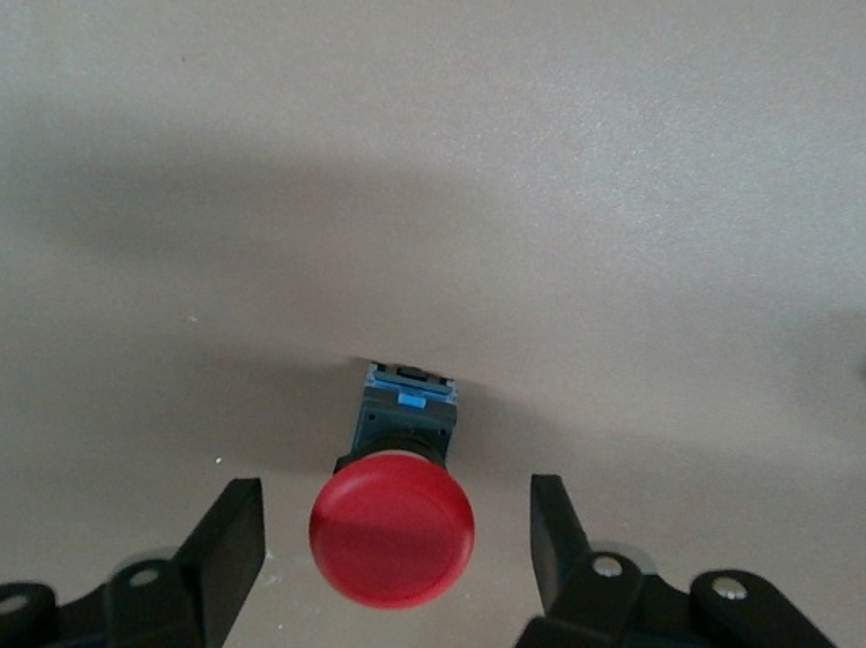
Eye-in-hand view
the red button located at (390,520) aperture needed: 3.7 centimeters.
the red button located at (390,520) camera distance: 14.1 centimeters.
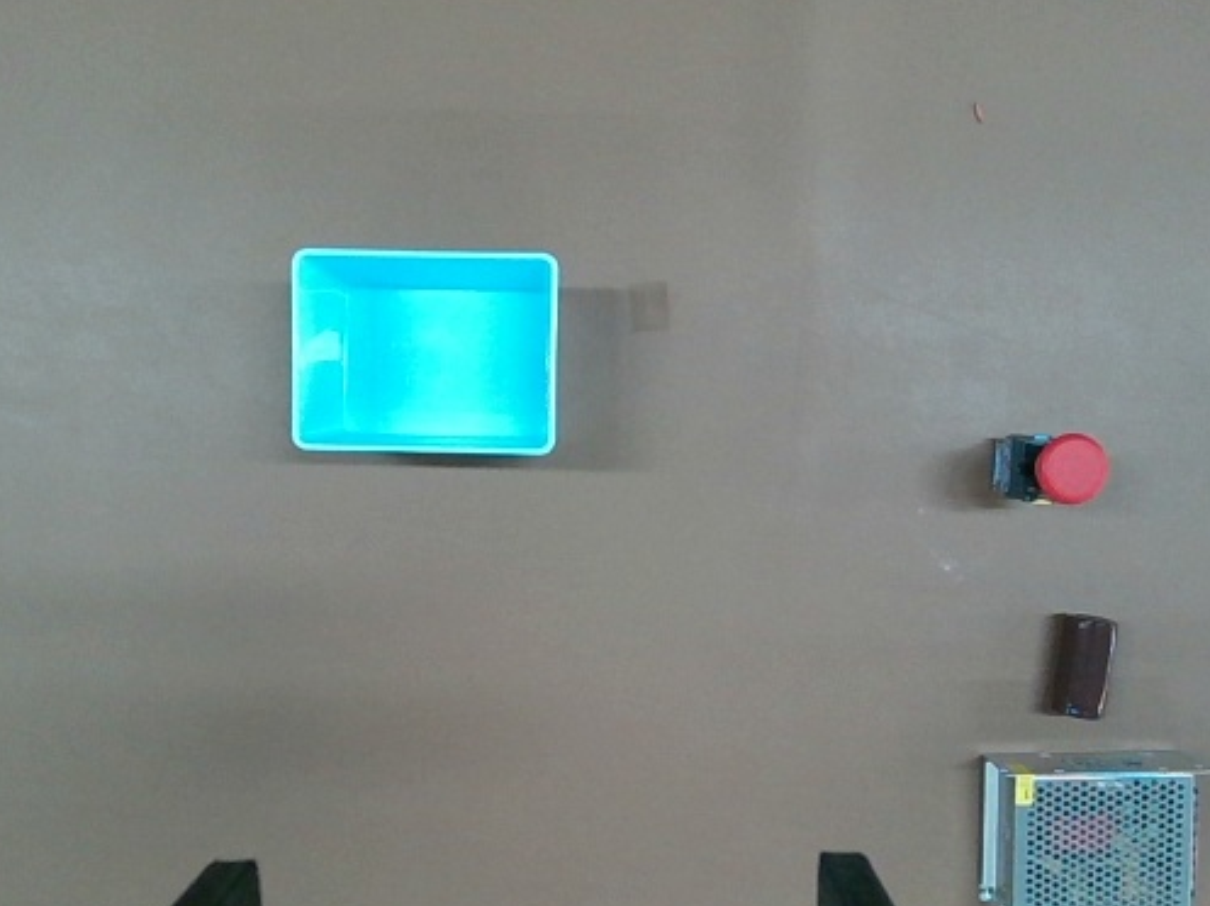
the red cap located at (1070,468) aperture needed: 4.0 centimeters.
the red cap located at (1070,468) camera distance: 50.5 centimeters.
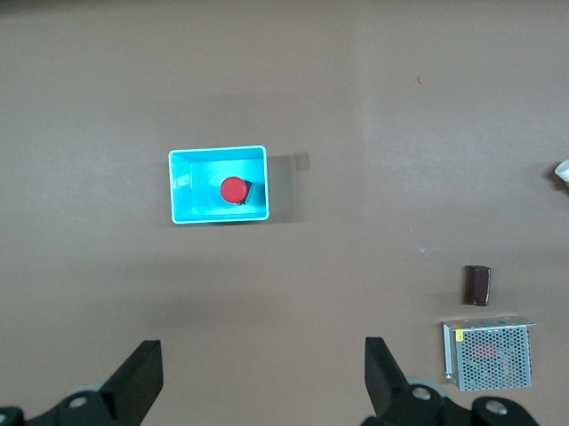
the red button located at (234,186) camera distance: 49.2 centimeters.
